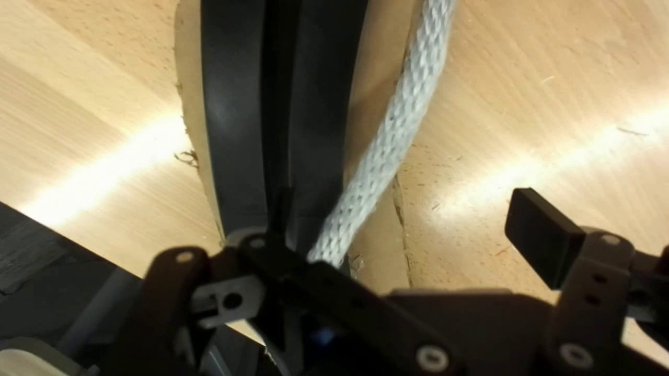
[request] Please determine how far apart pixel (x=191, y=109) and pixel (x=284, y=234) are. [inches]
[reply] About 3.6 inches apart.
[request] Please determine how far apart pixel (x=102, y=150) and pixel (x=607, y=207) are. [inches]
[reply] About 14.1 inches apart.
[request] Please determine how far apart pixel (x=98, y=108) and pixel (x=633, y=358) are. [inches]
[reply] About 11.8 inches apart.
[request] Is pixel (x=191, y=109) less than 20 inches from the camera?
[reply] Yep
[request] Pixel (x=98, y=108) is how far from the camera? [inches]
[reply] Roughly 10.3 inches from the viewpoint.
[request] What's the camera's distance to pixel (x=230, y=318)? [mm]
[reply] Its depth is about 116 millimetres.
